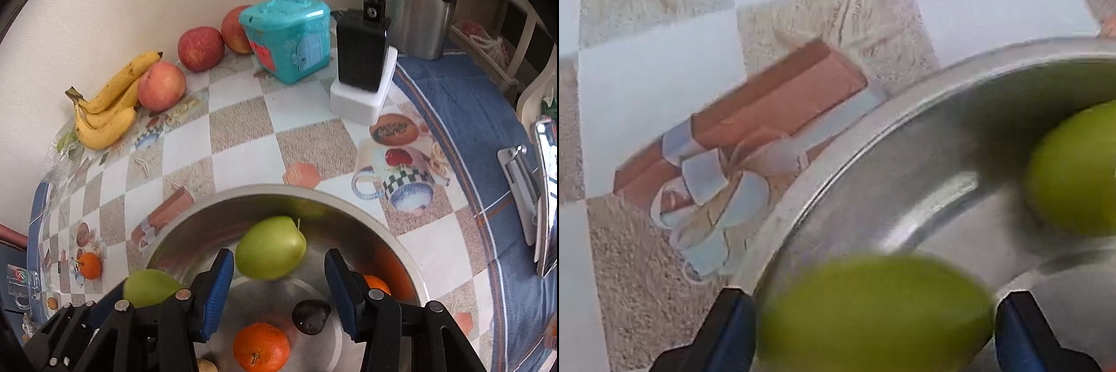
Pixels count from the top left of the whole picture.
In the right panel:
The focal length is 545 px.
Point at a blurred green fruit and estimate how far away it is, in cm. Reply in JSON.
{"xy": [875, 334], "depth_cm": 9.7}
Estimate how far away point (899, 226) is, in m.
0.162
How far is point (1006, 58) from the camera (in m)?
0.154
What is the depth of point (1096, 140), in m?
0.148
